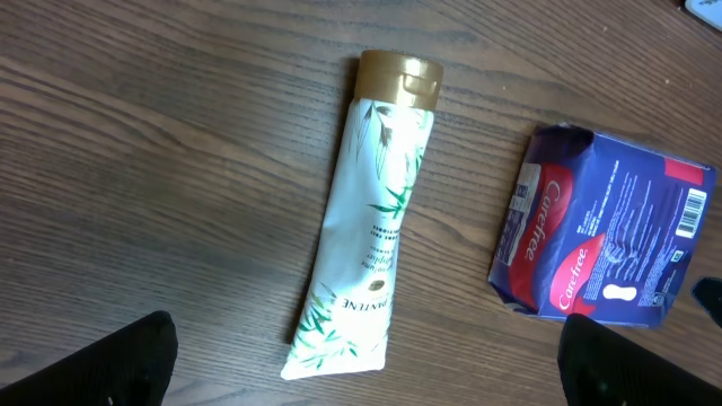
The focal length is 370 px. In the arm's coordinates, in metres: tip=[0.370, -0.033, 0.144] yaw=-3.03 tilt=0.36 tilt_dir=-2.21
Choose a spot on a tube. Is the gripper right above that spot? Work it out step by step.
Tube: at (342, 332)
Going straight down, the gripper lands at: (302, 212)
Error right in the image: about 0.019 m
Error up in the image: about -0.070 m
Image right, in the arm's axes = (cos(yaw), sin(yaw)) = (cos(-3.03), sin(-3.03)) = (-0.994, -0.111)
Image up, in the arm's axes = (-sin(yaw), cos(yaw)) = (0.111, -0.994)
Move = error right * image right + error up * image up = 0.019 * (-0.994, -0.111) + (-0.070) * (0.111, -0.994) = (-0.027, 0.067) m
New position = tip + move = (0.370, -0.033) + (-0.027, 0.067) = (0.343, 0.034) m
Length of the move = sqrt((-0.027)^2 + 0.067^2) = 0.072 m
Lined up (within 0.02 m)? 0.072 >= 0.02, so no
